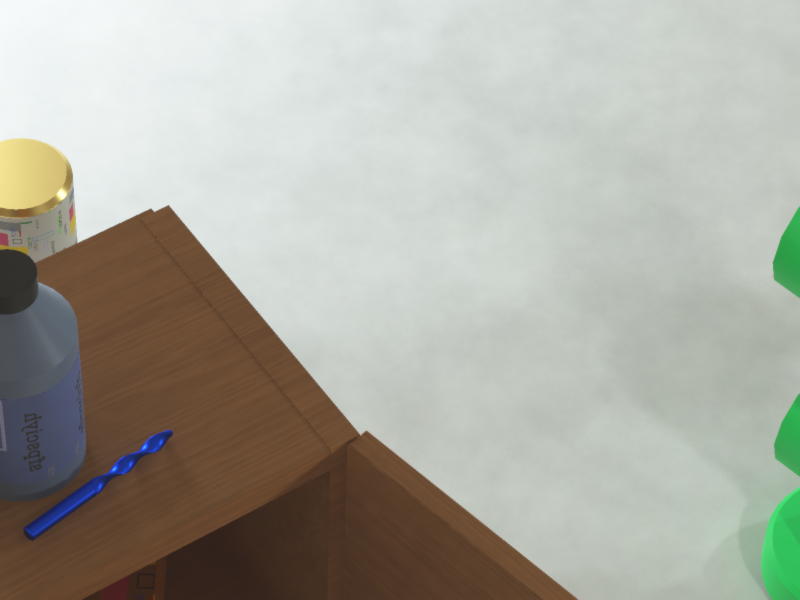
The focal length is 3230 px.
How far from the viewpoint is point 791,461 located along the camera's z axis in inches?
80.93

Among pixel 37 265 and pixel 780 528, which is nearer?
pixel 37 265

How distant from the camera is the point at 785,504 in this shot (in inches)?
84.85

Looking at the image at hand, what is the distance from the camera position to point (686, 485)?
2.21m

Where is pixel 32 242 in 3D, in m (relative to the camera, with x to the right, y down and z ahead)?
(-0.253, -0.040, 2.225)

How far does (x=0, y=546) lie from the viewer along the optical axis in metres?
1.61

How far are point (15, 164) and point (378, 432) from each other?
31.1cm

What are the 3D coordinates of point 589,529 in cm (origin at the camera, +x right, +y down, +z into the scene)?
(12.8, 15.5, 218.0)

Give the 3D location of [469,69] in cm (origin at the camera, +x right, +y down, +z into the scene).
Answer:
(5.3, -17.5, 245.4)

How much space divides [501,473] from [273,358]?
21.44 inches

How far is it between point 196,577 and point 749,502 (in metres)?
0.49

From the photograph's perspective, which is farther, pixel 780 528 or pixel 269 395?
pixel 780 528

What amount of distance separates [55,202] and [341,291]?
0.23m

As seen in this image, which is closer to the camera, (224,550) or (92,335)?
(92,335)

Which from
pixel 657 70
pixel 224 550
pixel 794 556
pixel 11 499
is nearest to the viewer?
pixel 11 499

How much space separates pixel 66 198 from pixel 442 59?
1.221 ft

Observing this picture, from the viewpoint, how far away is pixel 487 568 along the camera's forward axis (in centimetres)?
161.8

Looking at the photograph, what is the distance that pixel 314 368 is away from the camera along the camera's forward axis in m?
2.26

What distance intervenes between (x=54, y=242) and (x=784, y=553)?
1.787 ft

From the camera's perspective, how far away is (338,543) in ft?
5.64

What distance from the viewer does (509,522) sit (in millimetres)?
2182

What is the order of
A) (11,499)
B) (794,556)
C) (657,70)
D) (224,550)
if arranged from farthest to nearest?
(657,70) > (794,556) > (224,550) > (11,499)

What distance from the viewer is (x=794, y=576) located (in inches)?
83.37
